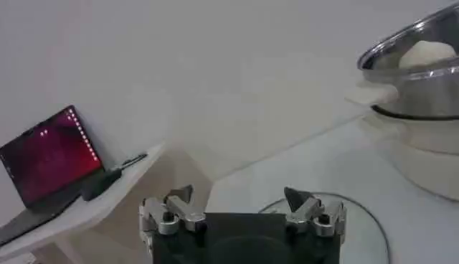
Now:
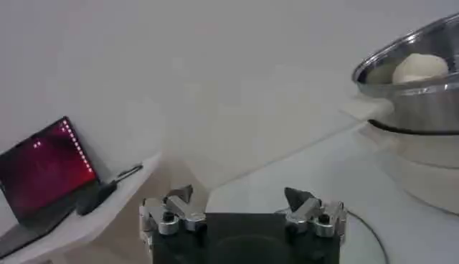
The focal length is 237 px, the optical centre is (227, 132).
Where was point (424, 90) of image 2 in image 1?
[430, 73]
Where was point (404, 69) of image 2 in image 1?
[411, 56]
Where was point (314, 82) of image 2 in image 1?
[319, 72]
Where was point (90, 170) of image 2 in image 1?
[95, 158]
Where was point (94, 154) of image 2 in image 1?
[99, 143]
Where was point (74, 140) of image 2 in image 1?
[80, 129]
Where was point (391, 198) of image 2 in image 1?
[394, 187]
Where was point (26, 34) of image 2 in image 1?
[33, 23]
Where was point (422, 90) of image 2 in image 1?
[428, 73]
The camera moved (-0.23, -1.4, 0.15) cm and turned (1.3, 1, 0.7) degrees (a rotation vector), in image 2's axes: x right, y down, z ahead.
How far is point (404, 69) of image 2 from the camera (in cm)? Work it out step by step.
In image 1: (411, 56)
Lens distortion: small
Corrected for the turn = (411, 56) rotated by (-1.3, -1, -0.7) degrees = (402, 61)
Parallax in y = 61 − 69 = -8 px, too small to triangulate
Depth ≈ 41.1 cm
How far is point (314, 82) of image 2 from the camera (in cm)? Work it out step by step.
In image 1: (319, 72)
Lens distortion: small
Corrected for the turn = (319, 72) rotated by (-1.3, -1, -0.7) degrees = (313, 77)
Parallax in y = 77 − 82 = -5 px, too small to triangulate
Depth ≈ 67.7 cm
